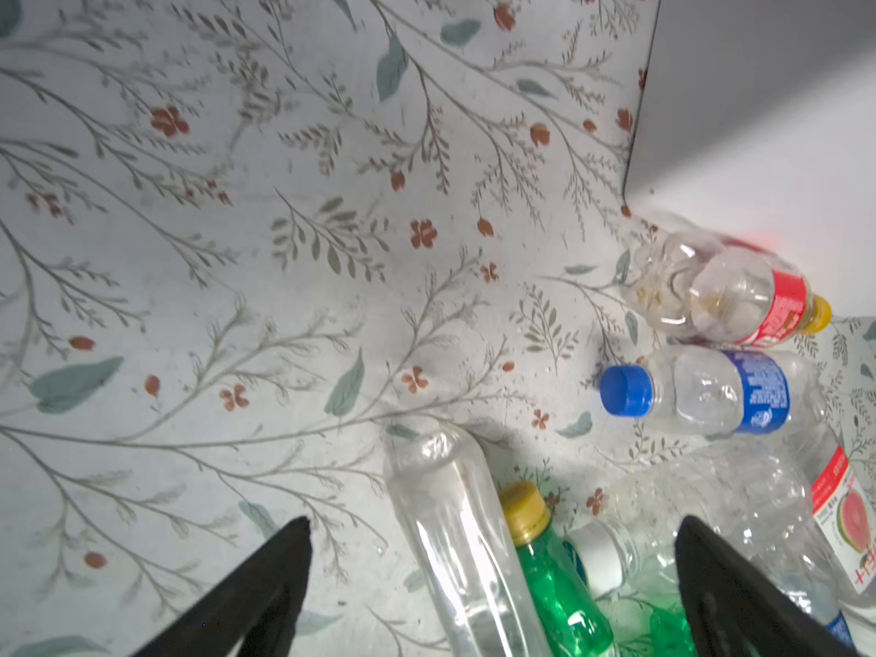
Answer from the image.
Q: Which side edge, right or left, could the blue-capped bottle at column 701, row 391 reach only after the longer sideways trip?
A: left
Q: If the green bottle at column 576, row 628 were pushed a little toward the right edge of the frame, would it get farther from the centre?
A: yes
